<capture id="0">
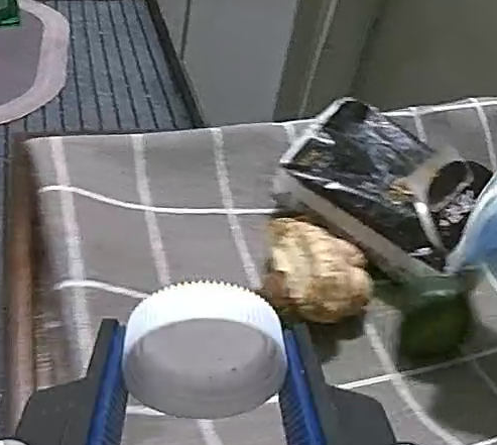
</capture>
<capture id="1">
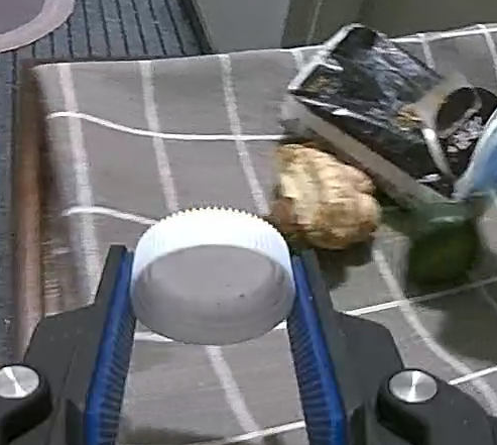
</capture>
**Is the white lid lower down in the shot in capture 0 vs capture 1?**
yes

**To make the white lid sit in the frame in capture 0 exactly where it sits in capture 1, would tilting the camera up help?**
no

